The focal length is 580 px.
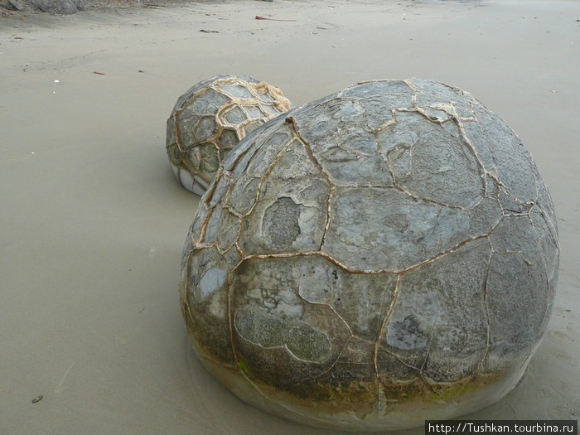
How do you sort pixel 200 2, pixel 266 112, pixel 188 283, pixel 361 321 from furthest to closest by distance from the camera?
pixel 200 2, pixel 266 112, pixel 188 283, pixel 361 321

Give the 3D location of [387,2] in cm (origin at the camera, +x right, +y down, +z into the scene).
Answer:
(280, -620, 1662)

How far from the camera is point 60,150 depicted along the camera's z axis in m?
5.05

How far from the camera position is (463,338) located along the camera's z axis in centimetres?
199

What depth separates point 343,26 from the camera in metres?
11.6

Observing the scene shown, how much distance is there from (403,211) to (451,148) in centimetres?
33

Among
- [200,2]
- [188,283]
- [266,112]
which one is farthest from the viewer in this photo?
[200,2]

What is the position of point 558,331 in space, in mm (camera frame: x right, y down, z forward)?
(1341, 568, 2891)

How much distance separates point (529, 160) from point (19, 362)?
240 centimetres

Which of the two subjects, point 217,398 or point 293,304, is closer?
point 293,304

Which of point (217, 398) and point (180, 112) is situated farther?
point (180, 112)

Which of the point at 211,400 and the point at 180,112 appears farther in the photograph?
the point at 180,112

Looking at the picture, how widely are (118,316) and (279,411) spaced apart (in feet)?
3.76

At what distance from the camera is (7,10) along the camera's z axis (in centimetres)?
972

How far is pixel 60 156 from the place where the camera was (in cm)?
494

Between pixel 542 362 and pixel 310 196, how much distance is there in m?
1.44

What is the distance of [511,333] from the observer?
6.81 ft

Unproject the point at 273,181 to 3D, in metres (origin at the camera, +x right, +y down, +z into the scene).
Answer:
(-0.06, -0.14, 2.17)

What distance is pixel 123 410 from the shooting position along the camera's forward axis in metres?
2.39

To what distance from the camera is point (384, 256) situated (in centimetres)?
196

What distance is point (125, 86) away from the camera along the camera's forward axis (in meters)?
6.70

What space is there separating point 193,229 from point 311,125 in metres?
0.67

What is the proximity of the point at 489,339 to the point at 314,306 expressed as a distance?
629 mm
